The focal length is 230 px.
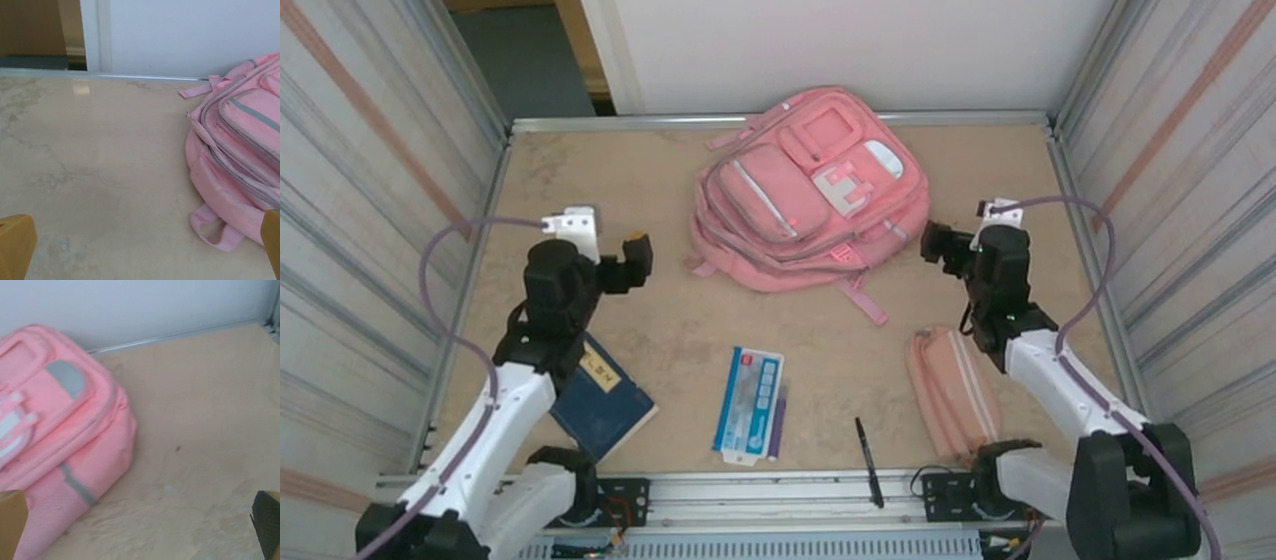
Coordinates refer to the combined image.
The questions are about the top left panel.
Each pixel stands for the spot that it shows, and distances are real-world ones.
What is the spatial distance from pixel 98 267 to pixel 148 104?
0.300 meters

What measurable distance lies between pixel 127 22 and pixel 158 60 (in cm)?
12.2

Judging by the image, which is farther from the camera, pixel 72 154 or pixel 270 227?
pixel 72 154

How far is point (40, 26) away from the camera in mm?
1812

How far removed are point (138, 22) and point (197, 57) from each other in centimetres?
17.2

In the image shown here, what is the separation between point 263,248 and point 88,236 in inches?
8.58

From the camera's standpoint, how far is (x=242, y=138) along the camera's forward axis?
1.065 ft

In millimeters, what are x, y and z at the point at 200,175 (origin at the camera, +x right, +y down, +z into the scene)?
(81, 47, 304)

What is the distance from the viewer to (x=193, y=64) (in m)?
0.601

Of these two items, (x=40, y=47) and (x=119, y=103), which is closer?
(x=119, y=103)

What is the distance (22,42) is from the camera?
191.2 centimetres

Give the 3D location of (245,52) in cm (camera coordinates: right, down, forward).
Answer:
(27.0, -22.3, 57.3)

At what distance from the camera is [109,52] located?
22.73 inches

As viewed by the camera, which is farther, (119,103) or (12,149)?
(119,103)

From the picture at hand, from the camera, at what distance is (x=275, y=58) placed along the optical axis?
484 mm

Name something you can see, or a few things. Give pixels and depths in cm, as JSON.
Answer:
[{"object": "bag", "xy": [263, 140], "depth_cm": 31.9}]

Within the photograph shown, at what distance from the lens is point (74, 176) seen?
33.5cm

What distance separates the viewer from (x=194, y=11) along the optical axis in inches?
19.74
